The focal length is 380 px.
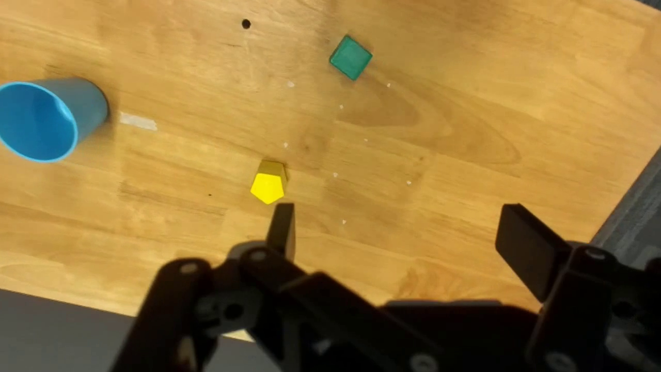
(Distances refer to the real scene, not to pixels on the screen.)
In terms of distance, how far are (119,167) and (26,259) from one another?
0.224 meters

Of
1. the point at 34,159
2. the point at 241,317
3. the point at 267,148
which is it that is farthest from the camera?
the point at 267,148

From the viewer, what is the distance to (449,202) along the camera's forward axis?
0.533 metres

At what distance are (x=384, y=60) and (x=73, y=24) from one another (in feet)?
1.177

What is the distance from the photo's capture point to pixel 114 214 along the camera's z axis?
1.749ft

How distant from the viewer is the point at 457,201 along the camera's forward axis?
20.96 inches

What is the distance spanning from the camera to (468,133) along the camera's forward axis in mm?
491

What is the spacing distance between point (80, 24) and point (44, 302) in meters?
0.438

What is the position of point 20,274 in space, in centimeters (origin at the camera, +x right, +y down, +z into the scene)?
(-47.0, 13.2, 57.3)

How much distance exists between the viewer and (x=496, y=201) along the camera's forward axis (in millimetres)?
534

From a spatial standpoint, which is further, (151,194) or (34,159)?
(151,194)

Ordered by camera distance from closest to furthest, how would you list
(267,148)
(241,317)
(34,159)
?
(241,317) < (34,159) < (267,148)

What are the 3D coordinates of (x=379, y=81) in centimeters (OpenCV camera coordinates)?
(5.9, -12.9, 46.2)

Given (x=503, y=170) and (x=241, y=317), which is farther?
(x=503, y=170)

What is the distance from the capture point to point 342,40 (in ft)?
1.404

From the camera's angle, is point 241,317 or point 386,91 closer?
point 241,317

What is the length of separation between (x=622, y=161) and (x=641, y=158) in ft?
0.084

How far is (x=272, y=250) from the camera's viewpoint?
0.381 feet

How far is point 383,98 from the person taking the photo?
471 millimetres

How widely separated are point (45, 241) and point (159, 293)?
0.589m

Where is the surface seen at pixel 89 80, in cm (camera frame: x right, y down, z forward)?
(-29.1, -12.9, 45.6)

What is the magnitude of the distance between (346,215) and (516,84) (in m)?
0.275

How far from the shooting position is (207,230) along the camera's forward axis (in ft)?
1.794
